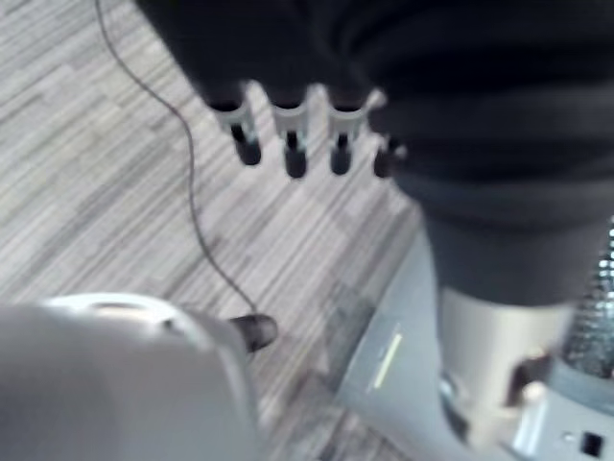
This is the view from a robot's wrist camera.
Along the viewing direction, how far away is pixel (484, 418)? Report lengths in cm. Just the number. 13.5
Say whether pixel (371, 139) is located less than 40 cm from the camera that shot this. No.
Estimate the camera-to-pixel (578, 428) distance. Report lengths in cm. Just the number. 22.3
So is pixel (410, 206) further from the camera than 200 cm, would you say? No.
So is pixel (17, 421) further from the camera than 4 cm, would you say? Yes.
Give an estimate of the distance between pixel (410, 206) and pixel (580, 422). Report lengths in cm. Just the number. 55.4
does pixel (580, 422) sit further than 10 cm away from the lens Yes.
